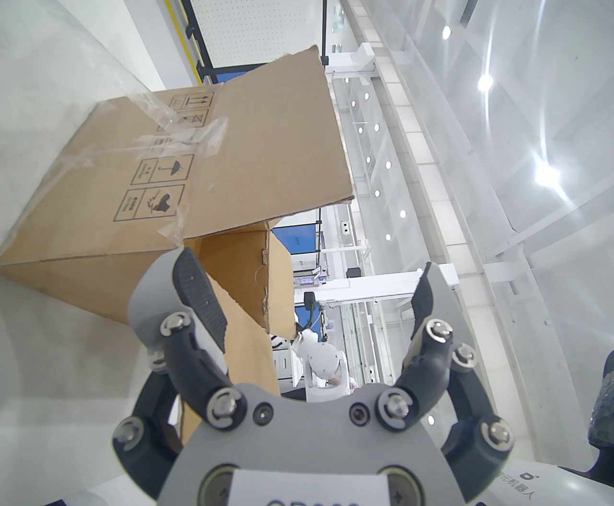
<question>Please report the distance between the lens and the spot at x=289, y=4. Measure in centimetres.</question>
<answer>I'd say 159.5 cm.</answer>
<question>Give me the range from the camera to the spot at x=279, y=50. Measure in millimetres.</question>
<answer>1897 mm from the camera.</answer>
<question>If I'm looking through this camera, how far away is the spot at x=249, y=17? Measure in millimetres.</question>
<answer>Roughly 1654 mm.</answer>
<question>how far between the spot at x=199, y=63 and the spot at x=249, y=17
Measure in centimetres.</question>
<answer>About 60.0 cm.</answer>
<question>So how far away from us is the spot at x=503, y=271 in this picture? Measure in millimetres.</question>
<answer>Maybe 6090 mm.</answer>
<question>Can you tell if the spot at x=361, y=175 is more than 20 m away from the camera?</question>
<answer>no</answer>
